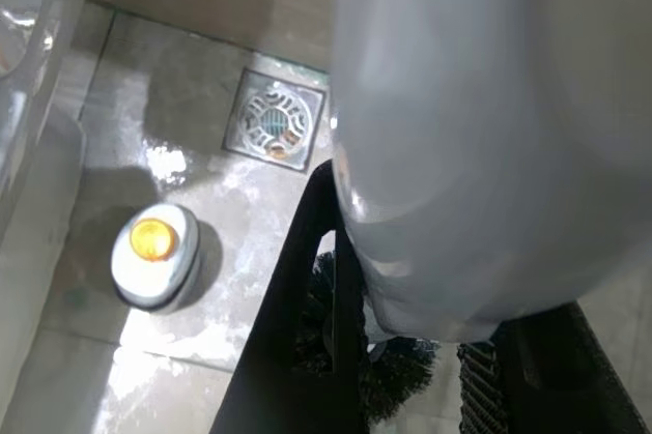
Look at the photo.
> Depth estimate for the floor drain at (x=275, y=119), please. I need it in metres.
Its depth is about 0.777 metres.
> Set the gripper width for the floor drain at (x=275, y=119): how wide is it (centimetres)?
Best guess: 9.6 centimetres.
